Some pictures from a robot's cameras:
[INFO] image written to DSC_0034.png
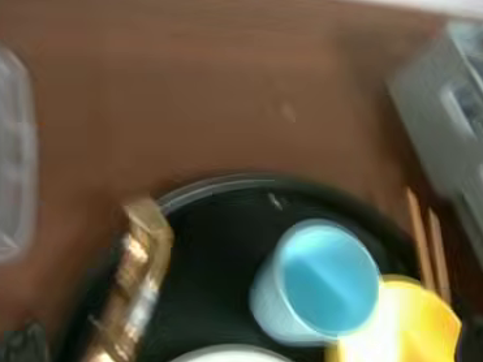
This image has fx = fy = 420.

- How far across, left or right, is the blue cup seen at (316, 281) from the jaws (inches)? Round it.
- Right by 2 inches
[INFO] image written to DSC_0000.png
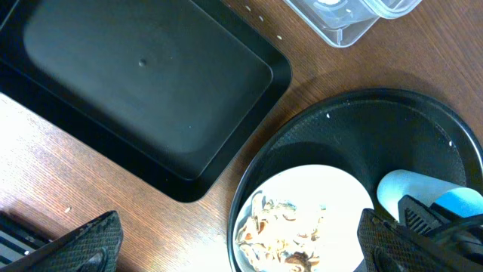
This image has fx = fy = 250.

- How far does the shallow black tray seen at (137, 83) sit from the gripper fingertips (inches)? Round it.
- About 9 inches
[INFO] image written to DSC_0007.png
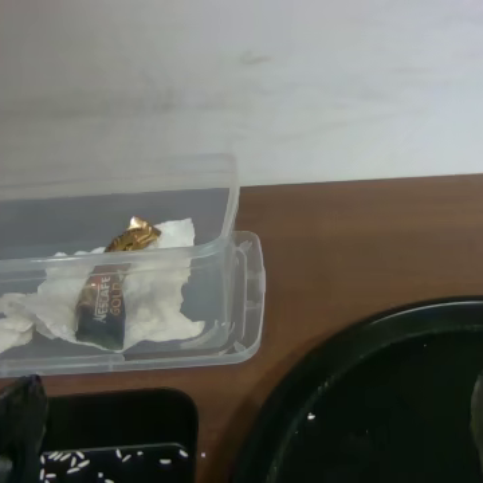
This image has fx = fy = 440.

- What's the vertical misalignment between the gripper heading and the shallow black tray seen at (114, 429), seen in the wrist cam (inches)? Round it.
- Down by 6 inches
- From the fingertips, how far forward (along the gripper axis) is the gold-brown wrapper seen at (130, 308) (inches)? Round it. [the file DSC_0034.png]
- About 6 inches
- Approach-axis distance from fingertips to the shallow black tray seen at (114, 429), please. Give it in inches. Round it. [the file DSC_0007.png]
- About 5 inches
